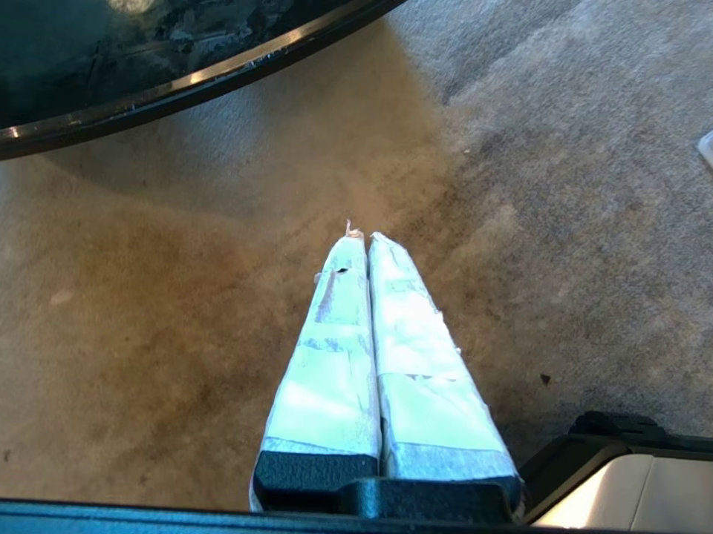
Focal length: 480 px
* **the point at (576,507) depth:** 36 centimeters.
* **the point at (422,167) depth:** 65 centimeters.
* **the point at (610,492) depth:** 37 centimeters.
* **the point at (227,455) depth:** 58 centimeters.
* **the point at (571,416) depth:** 62 centimeters.
* **the point at (529,413) depth:** 62 centimeters.
* **sensor-to-point at (612,131) distance:** 68 centimeters.
* **distance the point at (610,492) to the point at (576,507):** 3 centimeters.
